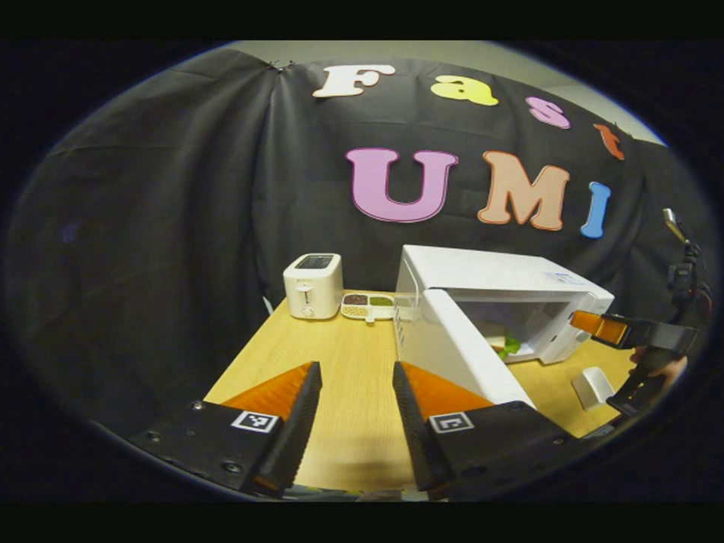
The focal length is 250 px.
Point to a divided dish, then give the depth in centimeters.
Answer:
(368, 305), 68.5 centimeters

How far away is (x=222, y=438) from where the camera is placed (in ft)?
0.160

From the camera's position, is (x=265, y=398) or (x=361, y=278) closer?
(x=265, y=398)

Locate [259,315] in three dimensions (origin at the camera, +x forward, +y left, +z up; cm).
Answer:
(86.8, 40.2, -19.5)

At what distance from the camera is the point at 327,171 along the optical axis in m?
0.658

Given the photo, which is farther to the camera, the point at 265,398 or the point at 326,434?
the point at 326,434

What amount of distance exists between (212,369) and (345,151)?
2.933 feet

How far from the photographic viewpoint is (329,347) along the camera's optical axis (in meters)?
0.515

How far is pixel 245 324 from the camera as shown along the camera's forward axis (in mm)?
791

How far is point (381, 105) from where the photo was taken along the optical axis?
0.557 meters

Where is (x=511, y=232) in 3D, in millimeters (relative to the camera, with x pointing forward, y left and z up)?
(678, -494, 147)

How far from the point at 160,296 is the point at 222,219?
0.316 meters

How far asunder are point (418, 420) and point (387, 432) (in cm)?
30.9

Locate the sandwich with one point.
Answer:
(509, 348)

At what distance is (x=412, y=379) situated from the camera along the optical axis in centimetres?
11.6

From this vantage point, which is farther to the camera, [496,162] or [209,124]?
[496,162]

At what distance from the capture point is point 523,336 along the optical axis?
46.1 cm

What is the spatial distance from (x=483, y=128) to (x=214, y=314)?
1070 millimetres

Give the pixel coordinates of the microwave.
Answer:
[503,283]

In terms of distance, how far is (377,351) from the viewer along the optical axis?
50.9 cm

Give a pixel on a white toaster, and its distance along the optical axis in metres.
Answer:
(313,285), 0.561 metres

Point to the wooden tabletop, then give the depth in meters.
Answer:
(345, 377), 0.422 meters
